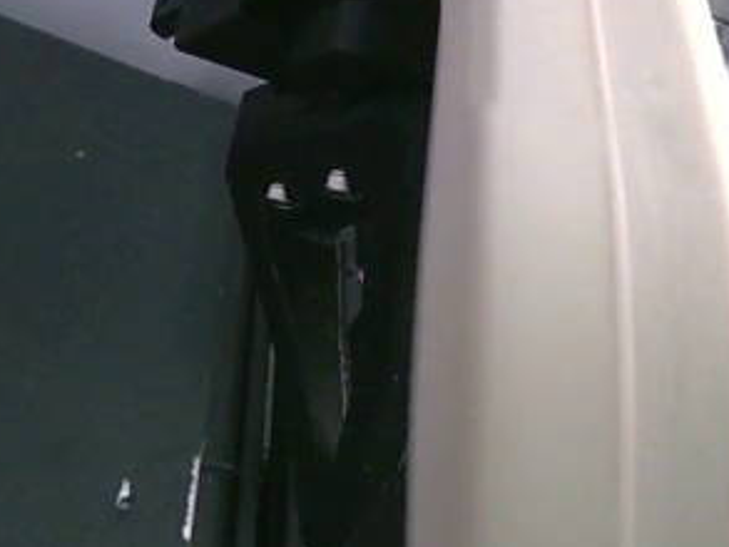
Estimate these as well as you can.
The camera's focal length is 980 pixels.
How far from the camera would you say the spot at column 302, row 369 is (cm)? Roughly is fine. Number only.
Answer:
18
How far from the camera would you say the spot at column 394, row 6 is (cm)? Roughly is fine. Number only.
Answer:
14
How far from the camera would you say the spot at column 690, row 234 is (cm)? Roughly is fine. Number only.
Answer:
6
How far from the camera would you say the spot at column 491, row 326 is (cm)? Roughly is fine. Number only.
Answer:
6
